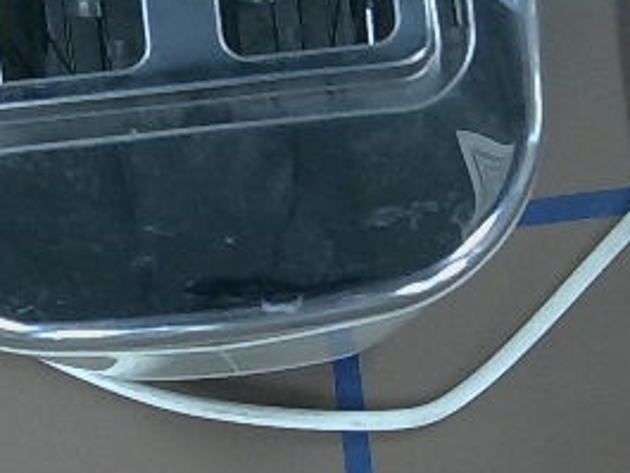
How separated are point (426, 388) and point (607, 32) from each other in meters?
0.153

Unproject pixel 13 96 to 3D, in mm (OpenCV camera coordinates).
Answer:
(-64, -30, 238)

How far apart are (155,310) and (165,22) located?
0.205ft

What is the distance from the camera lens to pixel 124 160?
0.770 feet

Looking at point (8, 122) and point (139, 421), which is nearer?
point (8, 122)

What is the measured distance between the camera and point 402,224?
233 mm

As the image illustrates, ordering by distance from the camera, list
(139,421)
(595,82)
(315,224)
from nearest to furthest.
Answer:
(315,224) < (139,421) < (595,82)

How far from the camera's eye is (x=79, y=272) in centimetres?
23.0

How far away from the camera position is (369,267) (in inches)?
9.12

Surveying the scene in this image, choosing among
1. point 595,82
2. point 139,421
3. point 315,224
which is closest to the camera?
point 315,224

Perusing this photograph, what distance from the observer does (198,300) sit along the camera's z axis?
23.0 centimetres

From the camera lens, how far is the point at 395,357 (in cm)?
41.2

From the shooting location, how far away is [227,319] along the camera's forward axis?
0.231m

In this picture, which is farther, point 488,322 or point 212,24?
point 488,322

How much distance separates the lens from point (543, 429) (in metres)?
0.409

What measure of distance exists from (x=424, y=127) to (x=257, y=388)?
19.2 cm

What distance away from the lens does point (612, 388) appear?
413 millimetres

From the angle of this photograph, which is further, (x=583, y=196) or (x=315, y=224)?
(x=583, y=196)

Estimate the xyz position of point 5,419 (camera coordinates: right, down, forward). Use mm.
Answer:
(-116, 68, 405)

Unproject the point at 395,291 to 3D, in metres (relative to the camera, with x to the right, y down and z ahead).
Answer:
(0.017, 0.012, 0.232)

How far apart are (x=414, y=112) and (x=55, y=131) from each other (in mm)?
76

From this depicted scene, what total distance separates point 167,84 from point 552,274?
0.727 feet

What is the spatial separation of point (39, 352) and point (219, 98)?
67 millimetres
